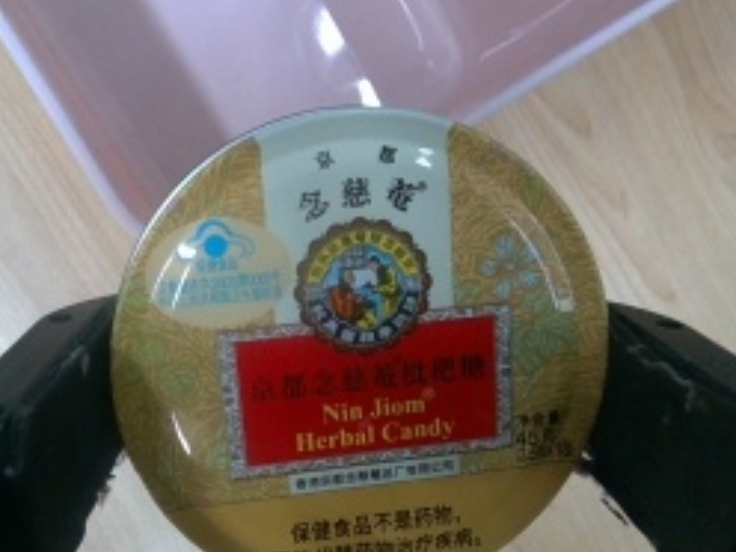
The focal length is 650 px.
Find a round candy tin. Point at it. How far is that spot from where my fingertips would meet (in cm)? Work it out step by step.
Where the fingertips would meet: pixel (337, 360), depth ≈ 11.2 cm
Round candy tin: pixel (360, 327), depth ≈ 8.1 cm
Forward = object depth − fingertip depth = 8.1 − 11.2 = -3.1 cm
Right of the fingertips ≈ 0.0 cm
Down from the fingertips ≈ -0.6 cm
Straight-line distance = √(forward² + right² + down²) = √((-3.1)² + 0.0² + (-0.6)²) = 3.2 cm
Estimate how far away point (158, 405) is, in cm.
8.3
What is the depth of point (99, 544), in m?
0.26
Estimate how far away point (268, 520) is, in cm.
8.6
